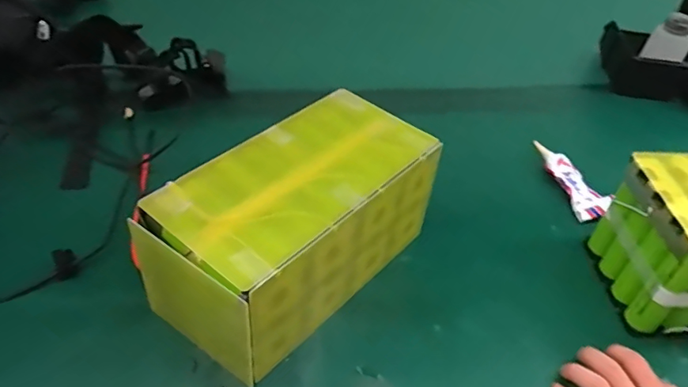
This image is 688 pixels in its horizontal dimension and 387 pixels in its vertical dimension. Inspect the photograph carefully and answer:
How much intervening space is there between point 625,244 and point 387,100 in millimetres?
381

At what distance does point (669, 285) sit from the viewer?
0.522m

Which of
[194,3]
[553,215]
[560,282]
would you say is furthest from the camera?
[194,3]

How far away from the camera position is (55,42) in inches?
33.77

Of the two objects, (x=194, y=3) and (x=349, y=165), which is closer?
(x=349, y=165)

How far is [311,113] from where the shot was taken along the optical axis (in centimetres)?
57.2

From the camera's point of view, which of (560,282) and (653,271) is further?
(560,282)

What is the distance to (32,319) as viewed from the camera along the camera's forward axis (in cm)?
52.1

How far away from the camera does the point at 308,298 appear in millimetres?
488

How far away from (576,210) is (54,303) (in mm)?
628

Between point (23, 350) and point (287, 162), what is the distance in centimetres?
30.6

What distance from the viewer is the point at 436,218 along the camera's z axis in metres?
0.715

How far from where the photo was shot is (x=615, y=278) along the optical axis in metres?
0.603

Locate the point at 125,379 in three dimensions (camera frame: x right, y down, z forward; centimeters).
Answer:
(-20.5, 17.4, 49.5)

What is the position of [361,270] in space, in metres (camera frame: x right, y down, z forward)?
(0.019, 0.082, 0.568)

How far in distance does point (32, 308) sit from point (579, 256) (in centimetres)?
61.3

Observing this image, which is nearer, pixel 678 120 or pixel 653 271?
pixel 653 271

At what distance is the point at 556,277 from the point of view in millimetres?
644

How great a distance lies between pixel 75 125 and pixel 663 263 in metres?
0.746

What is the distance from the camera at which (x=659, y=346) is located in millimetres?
567

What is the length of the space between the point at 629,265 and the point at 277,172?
39.2cm

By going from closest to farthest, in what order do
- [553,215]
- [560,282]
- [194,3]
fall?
[560,282] < [553,215] < [194,3]

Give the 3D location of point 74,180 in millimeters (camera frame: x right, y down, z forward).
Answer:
(-351, -17, 691)
